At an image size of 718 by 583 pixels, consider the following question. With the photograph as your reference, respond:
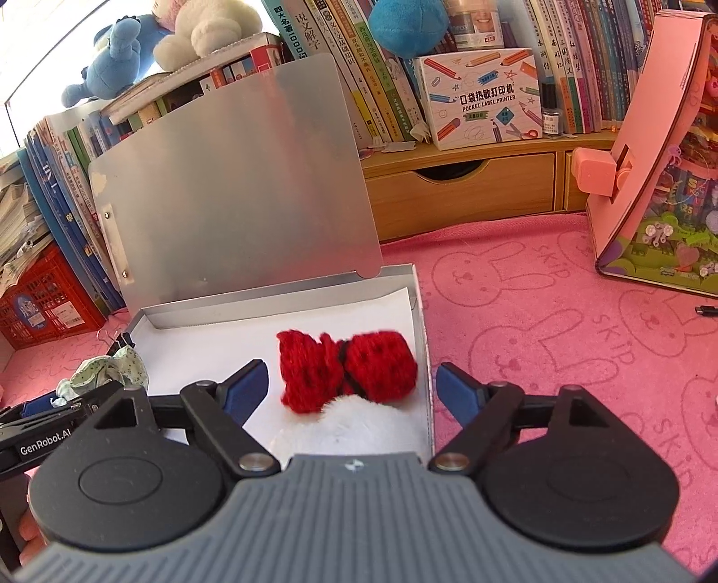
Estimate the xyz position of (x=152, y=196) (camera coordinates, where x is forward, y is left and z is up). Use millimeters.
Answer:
(300, 215, 95)

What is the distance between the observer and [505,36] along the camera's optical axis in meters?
0.239

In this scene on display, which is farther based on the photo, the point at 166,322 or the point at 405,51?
the point at 166,322

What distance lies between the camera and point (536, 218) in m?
0.296

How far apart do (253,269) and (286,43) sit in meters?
0.231

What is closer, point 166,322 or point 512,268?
point 512,268

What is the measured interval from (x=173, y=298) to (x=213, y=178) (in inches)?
5.66

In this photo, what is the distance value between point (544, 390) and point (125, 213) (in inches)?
16.62

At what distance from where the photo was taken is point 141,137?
27.4cm

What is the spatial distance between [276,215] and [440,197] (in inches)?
6.22

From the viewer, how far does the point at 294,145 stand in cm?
27.3

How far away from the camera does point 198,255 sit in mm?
324

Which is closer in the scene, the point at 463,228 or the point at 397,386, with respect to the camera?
the point at 397,386

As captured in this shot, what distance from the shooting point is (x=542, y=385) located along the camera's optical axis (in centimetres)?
18.3

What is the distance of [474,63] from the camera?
240 millimetres

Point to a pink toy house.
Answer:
(664,148)

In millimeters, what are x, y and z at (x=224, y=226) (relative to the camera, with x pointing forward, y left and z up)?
(311, 129, 58)

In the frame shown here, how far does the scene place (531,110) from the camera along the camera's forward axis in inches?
10.20
